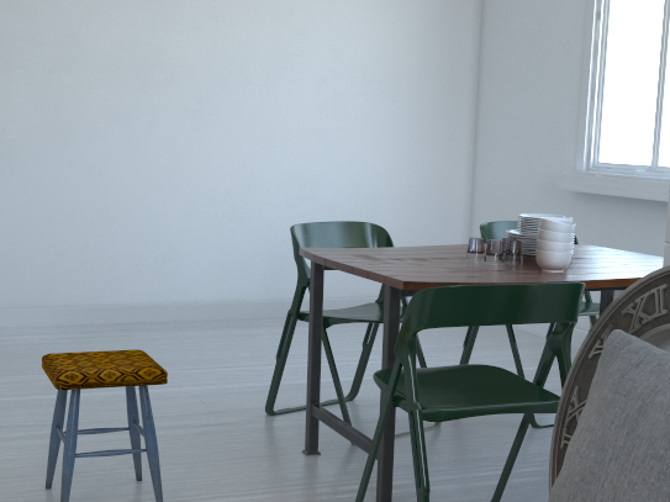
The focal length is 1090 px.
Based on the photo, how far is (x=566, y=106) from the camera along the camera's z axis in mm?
7808

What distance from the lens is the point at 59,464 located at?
4642 millimetres

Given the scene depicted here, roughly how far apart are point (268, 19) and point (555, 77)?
2.14m

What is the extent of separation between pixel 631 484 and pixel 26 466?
2.98 m

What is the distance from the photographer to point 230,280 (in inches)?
327

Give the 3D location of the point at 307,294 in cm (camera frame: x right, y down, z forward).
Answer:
(-21, 34, 858)

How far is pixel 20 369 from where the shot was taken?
6.39 meters

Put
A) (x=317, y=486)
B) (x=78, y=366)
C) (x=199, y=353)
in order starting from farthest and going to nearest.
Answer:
1. (x=199, y=353)
2. (x=317, y=486)
3. (x=78, y=366)

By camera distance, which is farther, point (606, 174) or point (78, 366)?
point (606, 174)

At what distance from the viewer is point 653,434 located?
2385 millimetres

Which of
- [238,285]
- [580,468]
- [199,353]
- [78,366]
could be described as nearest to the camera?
[580,468]

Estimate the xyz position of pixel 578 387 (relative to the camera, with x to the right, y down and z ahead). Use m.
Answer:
(0.77, 0.44, 3.50)

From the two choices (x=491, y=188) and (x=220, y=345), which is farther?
(x=491, y=188)

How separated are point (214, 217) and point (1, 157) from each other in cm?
160

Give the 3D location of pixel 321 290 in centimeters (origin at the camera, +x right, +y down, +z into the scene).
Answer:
(-6, 18, 485)

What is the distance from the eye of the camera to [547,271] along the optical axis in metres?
4.45

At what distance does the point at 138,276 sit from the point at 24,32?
190 centimetres

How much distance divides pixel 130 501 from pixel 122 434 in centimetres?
94

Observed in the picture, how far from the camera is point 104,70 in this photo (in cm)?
777

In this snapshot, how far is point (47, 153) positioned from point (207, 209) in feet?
4.08

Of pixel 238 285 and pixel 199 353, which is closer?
pixel 199 353

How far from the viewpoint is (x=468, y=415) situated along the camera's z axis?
3659 millimetres

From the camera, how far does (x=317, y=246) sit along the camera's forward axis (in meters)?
5.55
